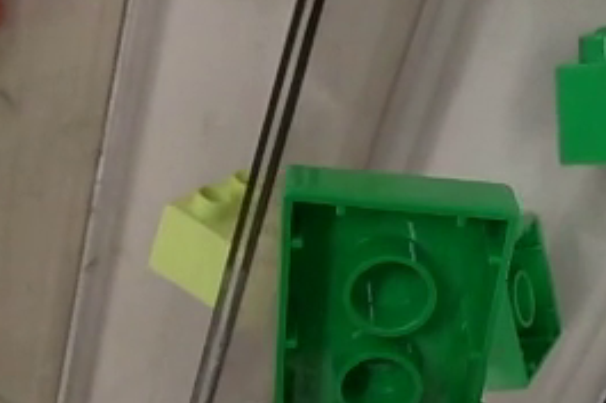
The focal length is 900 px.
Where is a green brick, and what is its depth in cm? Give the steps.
Location: (385, 351)
Opposite edges: (274, 353), (486, 371)
Size in pixels = √((486 - 274)² + (371 - 353)²) = 213 px
Real size ≈ 3.0 cm
Distance = focal length × real size / size in pixels = 900 × 3.0 / 213 = 12.7 cm
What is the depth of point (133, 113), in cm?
24.8
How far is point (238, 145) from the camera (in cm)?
23.9
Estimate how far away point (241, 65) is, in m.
0.229
